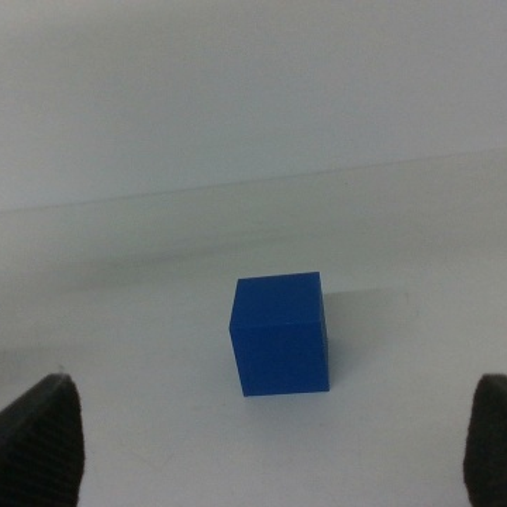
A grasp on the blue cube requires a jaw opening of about 50 mm.
